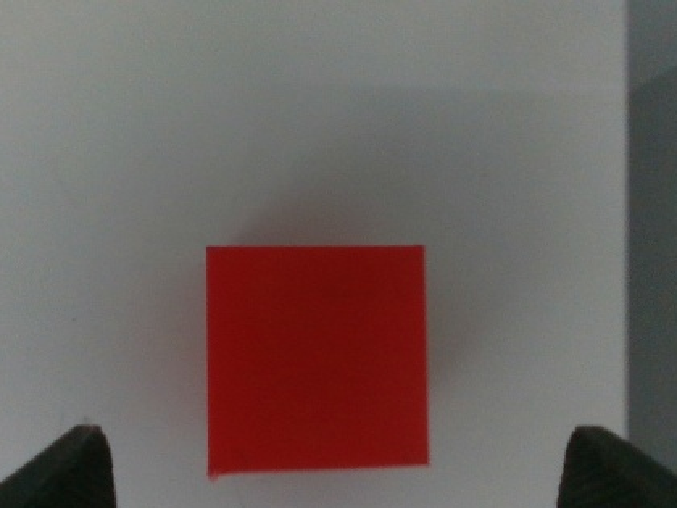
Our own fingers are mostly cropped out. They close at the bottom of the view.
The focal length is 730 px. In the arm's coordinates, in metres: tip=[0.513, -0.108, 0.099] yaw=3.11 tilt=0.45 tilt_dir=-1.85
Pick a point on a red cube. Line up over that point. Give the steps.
Red cube: at (316, 358)
Where the gripper would land: (305, 462)
Offset right in the image ~ 0.002 m
Offset up in the image ~ 0.021 m
Image right, in the arm's axes = (cos(yaw), sin(yaw)) = (cos(3.11), sin(3.11)) = (-1.000, 0.032)
Image up, in the arm's axes = (-sin(yaw), cos(yaw)) = (-0.032, -1.000)
Move = offset right * image right + offset up * image up = 0.002 * (-1.000, 0.032) + 0.021 * (-0.032, -1.000) = (-0.003, -0.021) m
Target = tip + move = (0.513, -0.108) + (-0.003, -0.021) = (0.510, -0.129) m
Length of the move = sqrt((-0.003)**2 + (-0.021)**2) = 0.021 m
Lined up already (within 0.02 m)? 0.021 >= 0.02, so no
